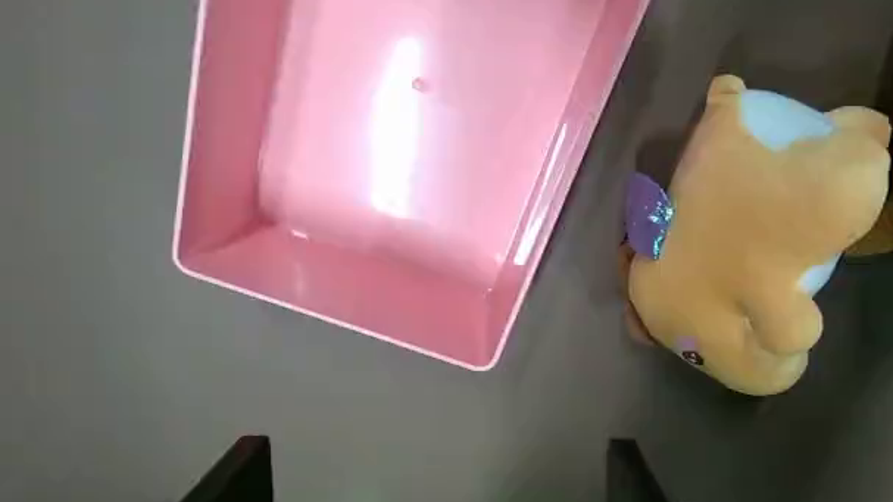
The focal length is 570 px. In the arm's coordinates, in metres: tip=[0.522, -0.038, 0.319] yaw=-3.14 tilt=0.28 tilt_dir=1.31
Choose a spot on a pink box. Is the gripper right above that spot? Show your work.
Pink box: pixel (406, 62)
Spot straight below the gripper: (498, 169)
Error right in the image ≈ -0.069 m
Error up in the image ≈ 0.080 m
Image right, in the arm's axes = (cos(yaw), sin(yaw)) = (cos(-3.14), sin(-3.14)) = (-1.000, -0.002)
Image up, in the arm's axes = (-sin(yaw), cos(yaw)) = (0.002, -1.000)
Move = error right * image right + error up * image up = -0.069 * (-1.000, -0.002) + 0.080 * (0.002, -1.000) = (0.069, -0.080) m
New position = tip + move = (0.522, -0.038) + (0.069, -0.080) = (0.591, -0.118) m
Length of the move = sqrt(0.069^2 + (-0.080)^2) = 0.106 m
Lined up (within 0.02 m)? 0.106 >= 0.02, so no
